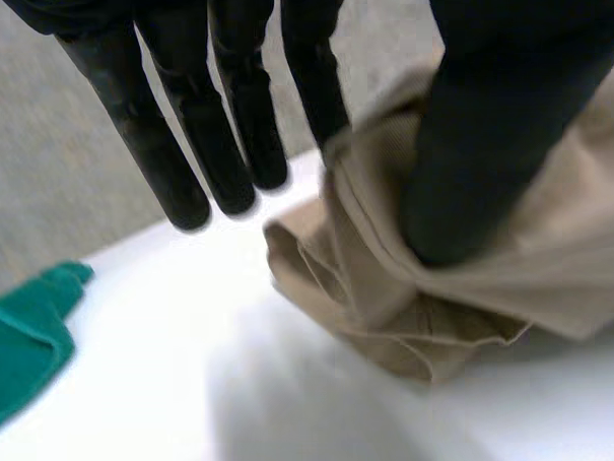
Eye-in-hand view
Question: Find the distance between point column 424, row 450 and point column 128, row 387. Report lengths in meters. Use a full sentence.
Answer: In the real scene, point column 424, row 450 and point column 128, row 387 are separated by 0.200 m, point to point.

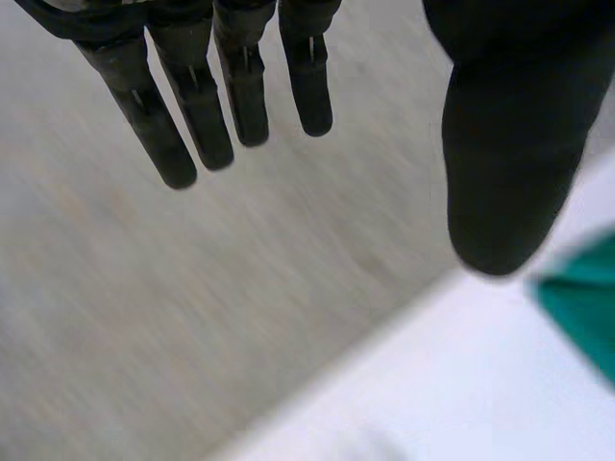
Question: Find the distance between point column 191, row 197 and point column 137, row 154. Report lengths in meters. Use a full sentence.
Answer: In the real scene, point column 191, row 197 and point column 137, row 154 are separated by 0.100 m, point to point.

